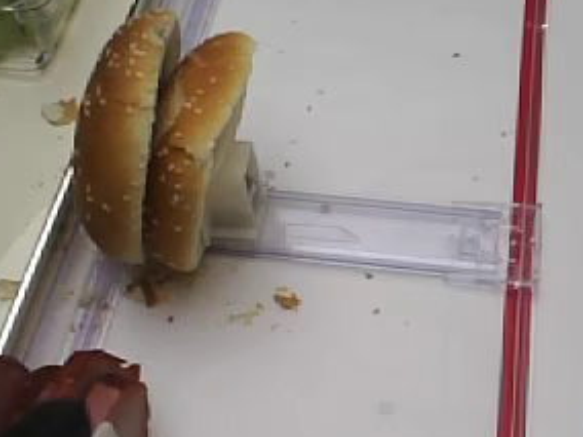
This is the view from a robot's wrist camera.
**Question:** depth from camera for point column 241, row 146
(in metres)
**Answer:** 0.384 m

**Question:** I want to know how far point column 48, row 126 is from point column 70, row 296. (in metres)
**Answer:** 0.093 m

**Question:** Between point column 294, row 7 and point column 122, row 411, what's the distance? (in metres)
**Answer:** 0.248 m

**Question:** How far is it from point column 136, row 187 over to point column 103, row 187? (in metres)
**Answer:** 0.011 m

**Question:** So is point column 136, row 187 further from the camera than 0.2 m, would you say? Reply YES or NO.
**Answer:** YES

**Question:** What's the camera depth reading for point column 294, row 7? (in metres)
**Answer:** 0.495 m

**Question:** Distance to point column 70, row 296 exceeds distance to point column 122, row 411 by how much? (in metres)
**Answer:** 0.087 m

